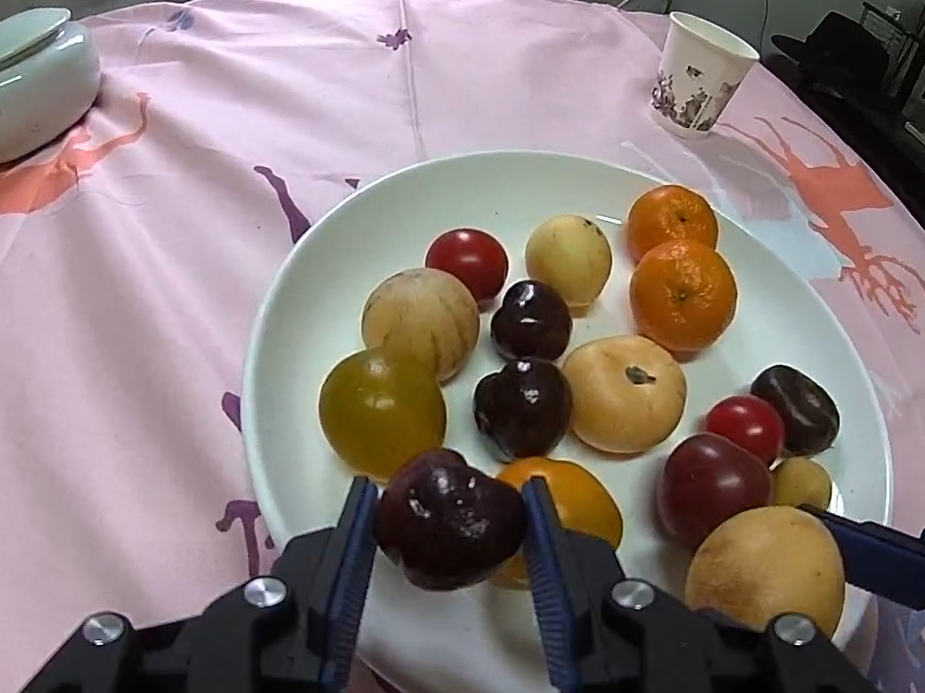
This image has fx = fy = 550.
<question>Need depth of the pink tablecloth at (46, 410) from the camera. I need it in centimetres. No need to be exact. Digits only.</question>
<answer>18</answer>
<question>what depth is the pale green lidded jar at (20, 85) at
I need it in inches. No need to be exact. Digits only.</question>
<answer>10</answer>
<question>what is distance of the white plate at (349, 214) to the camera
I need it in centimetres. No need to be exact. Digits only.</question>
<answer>22</answer>
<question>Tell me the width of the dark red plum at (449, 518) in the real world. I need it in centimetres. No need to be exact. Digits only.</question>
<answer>3</answer>
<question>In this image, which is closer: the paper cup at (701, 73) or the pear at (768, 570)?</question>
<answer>pear</answer>
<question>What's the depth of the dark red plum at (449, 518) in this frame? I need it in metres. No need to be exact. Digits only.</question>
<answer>0.11</answer>
